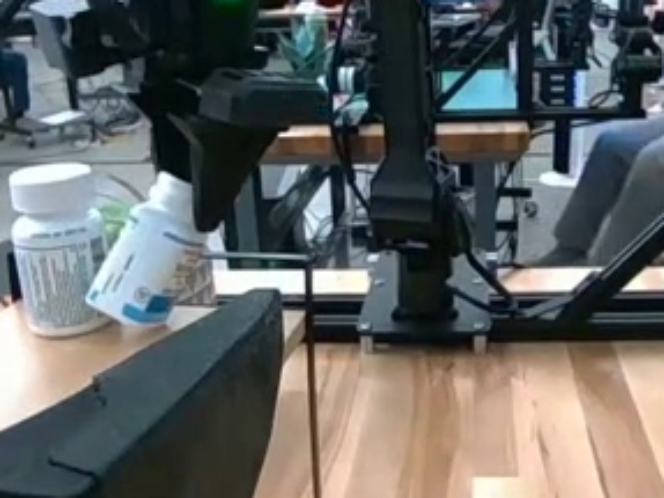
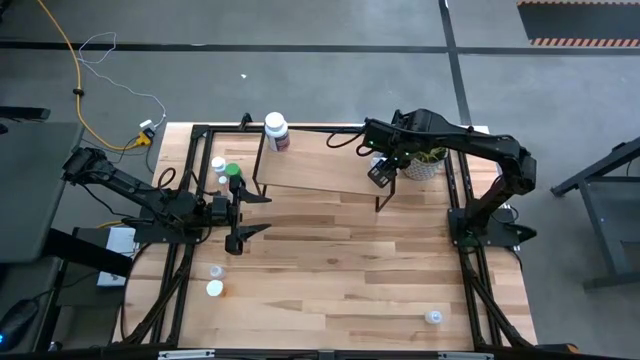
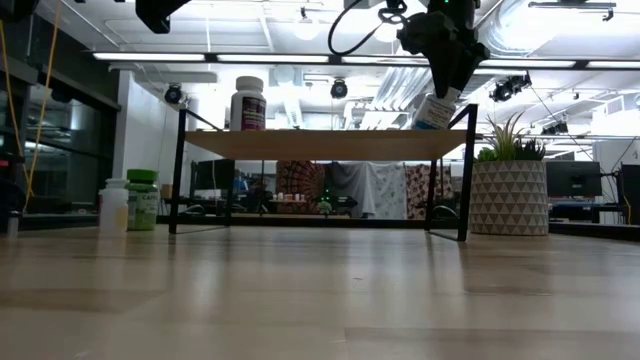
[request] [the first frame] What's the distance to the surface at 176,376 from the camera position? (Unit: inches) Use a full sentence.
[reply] The surface at 176,376 appears at a camera distance of 3.2 inches.
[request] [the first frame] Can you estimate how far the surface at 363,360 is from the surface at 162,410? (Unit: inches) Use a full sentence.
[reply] The distance separating the surface at 162,410 and the surface at 363,360 is roughly 25.7 inches.
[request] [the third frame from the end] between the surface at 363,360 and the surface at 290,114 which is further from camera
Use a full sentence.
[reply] Comparing the surface at 363,360 with the surface at 290,114, the object at greater depth is the surface at 363,360.
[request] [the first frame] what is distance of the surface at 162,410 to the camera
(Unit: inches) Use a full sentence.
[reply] The surface at 162,410 has a depth from the camera of 2.9 inches.
